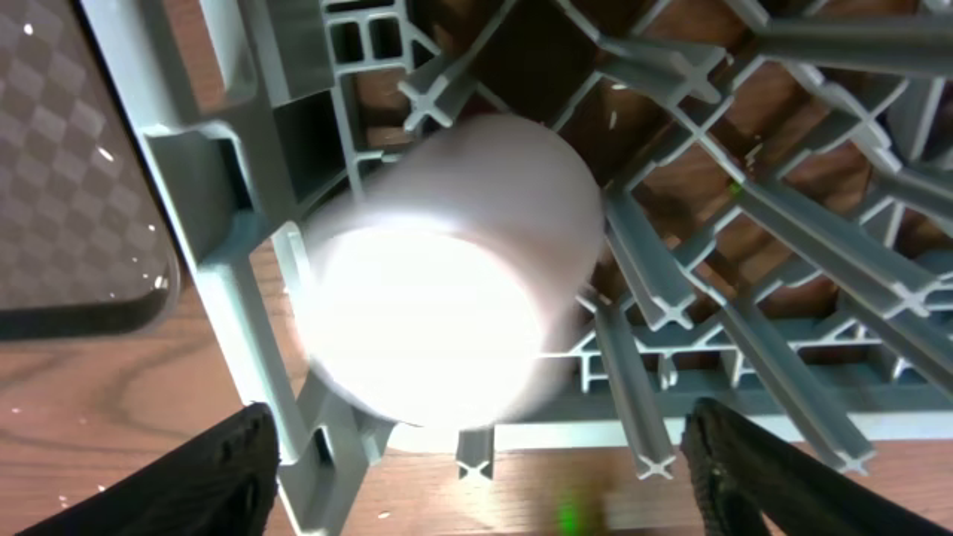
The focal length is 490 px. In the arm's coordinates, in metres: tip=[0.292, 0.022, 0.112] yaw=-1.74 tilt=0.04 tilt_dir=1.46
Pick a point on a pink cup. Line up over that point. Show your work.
Pink cup: at (445, 283)
Spot straight below the gripper: (475, 378)
Error right in the picture: about -0.007 m
Error up in the picture: about 0.023 m
Picture right, in the arm's axes = (cos(yaw), sin(yaw)) = (cos(-1.74), sin(-1.74)) = (-0.168, -0.986)
Picture up, in the arm's axes = (-sin(yaw), cos(yaw)) = (0.986, -0.168)
Move = error right * picture right + error up * picture up = -0.007 * (-0.168, -0.986) + 0.023 * (0.986, -0.168) = (0.024, 0.003) m
Target = tip + move = (0.292, 0.022) + (0.024, 0.003) = (0.316, 0.025) m
Length of the move = sqrt(0.024^2 + 0.003^2) = 0.024 m
Lined up already (within 0.02 m)? 0.024 >= 0.02, so no
